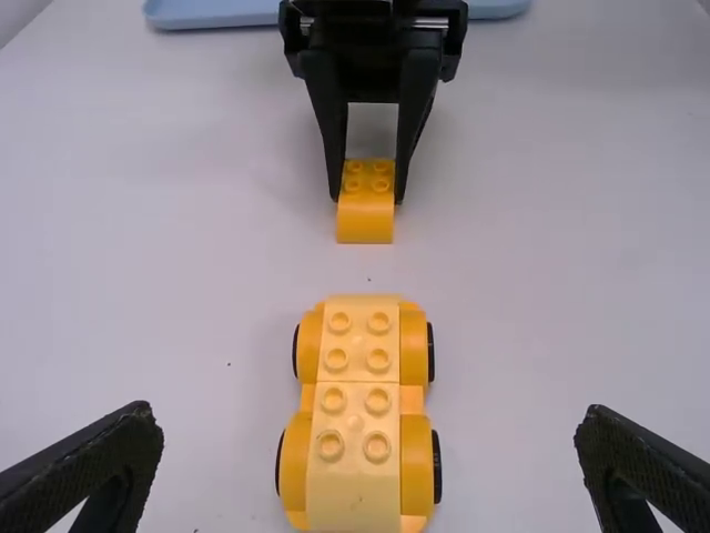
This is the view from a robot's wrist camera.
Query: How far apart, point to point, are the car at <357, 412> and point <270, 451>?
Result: Estimated: 2.3 inches.
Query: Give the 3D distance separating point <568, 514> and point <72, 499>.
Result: That's roughly 6.7 inches.
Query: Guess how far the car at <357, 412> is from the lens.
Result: 6.1 inches from the camera.
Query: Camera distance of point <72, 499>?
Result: Roughly 2.7 inches.
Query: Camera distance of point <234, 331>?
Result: About 8.8 inches.
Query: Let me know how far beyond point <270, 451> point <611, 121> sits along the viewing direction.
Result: 4.5 inches.
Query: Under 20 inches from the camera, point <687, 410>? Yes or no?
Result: Yes
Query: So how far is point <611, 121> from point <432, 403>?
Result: They're about 9.5 inches apart.
